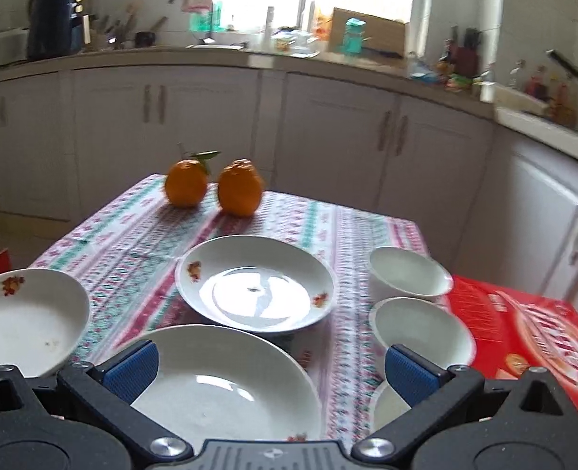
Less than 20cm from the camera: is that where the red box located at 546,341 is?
No
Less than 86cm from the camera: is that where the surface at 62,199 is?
No
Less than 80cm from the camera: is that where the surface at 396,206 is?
No
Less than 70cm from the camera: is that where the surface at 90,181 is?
No
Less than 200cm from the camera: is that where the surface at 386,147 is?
Yes
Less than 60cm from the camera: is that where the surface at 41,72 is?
No
